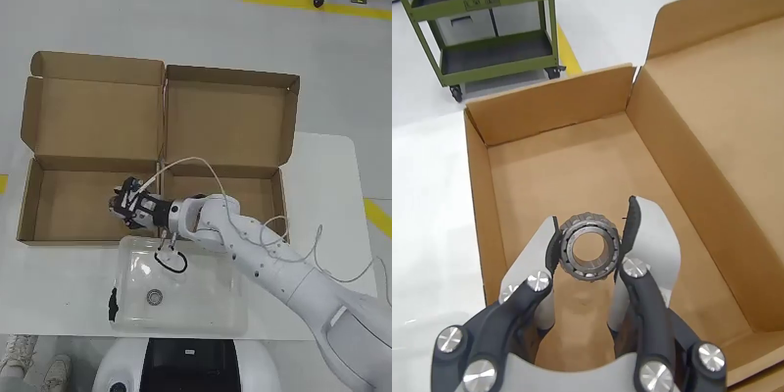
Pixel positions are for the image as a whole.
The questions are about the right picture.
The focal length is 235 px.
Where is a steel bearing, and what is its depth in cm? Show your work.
Position in the image: (586, 274)
Edge pixels: (589, 281), (591, 212)
Size in the image = sqrt((591 - 589)^2 + (281 - 212)^2) = 69 px
Physical size ≈ 3.5 cm
Distance from the camera = focal length * physical size / size in the image = 235 * 3.5 / 69 = 11.9 cm
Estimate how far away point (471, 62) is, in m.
1.212
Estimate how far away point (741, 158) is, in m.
0.193
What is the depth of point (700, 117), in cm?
21.8
